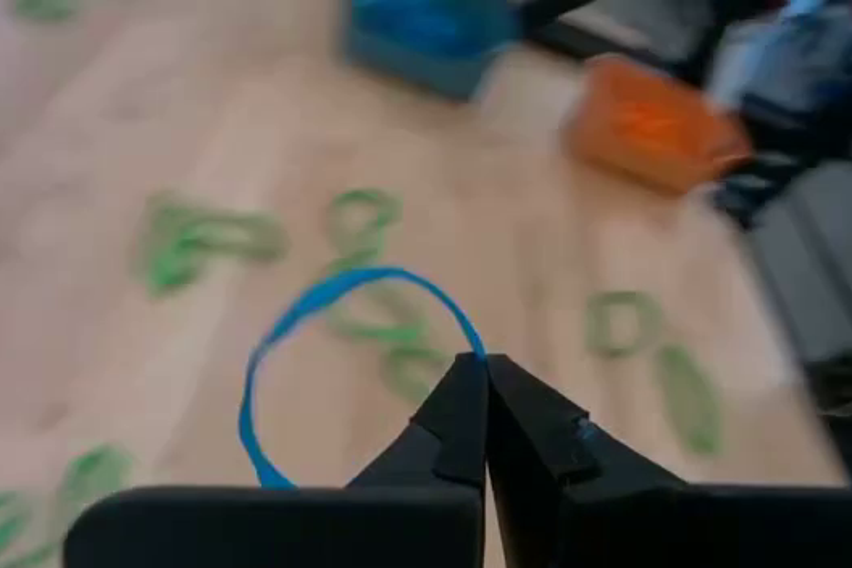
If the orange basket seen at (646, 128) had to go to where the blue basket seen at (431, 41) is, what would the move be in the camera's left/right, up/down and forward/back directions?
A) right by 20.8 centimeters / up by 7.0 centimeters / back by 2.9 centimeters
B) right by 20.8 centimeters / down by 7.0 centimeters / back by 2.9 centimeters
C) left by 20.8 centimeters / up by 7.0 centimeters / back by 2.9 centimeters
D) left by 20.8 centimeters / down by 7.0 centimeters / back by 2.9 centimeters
C) left by 20.8 centimeters / up by 7.0 centimeters / back by 2.9 centimeters
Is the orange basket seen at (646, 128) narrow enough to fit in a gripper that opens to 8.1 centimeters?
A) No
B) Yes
A) No
